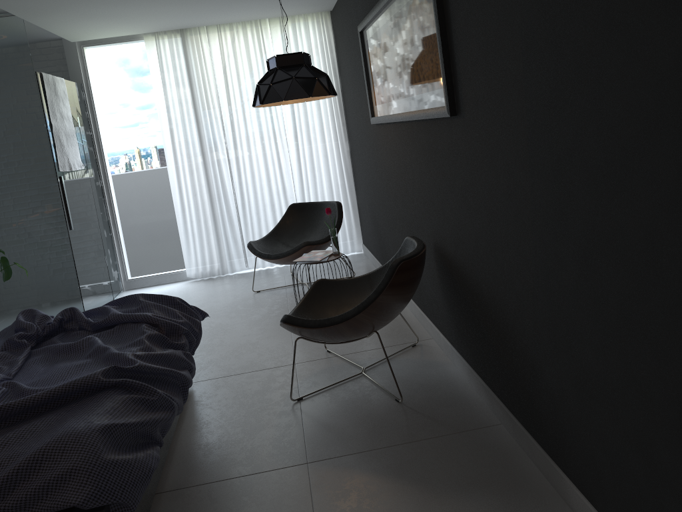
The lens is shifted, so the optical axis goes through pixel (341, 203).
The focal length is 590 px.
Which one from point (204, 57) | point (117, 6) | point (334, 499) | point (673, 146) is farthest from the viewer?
point (204, 57)

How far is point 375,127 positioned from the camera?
4479mm

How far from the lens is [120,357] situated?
2.36 meters

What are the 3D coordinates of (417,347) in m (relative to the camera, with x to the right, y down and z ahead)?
(0.46, 0.86, 3.50)

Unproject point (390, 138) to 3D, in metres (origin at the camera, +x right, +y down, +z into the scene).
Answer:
(0.34, -0.44, 3.98)

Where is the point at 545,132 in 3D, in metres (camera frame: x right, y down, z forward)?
(0.61, -0.21, 1.75)

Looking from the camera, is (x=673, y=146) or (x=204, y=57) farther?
(x=204, y=57)

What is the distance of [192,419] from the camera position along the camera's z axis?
2.99m

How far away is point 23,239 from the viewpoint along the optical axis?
4.70 metres

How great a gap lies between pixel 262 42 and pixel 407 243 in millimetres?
3313

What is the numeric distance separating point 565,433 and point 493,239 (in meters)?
0.74

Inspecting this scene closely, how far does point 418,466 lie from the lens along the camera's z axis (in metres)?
2.33

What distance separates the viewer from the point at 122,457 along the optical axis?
190 cm

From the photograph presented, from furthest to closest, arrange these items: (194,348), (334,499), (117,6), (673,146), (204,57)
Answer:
(204,57) → (117,6) → (194,348) → (334,499) → (673,146)

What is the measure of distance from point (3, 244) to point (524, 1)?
14.6 ft

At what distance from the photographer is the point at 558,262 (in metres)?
1.80

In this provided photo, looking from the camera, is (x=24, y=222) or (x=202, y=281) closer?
(x=24, y=222)

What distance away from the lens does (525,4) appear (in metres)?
1.75

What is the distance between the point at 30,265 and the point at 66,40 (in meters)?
2.27

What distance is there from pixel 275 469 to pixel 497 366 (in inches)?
40.5

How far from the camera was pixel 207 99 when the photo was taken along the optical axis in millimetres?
5800

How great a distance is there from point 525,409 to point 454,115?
1.22 meters
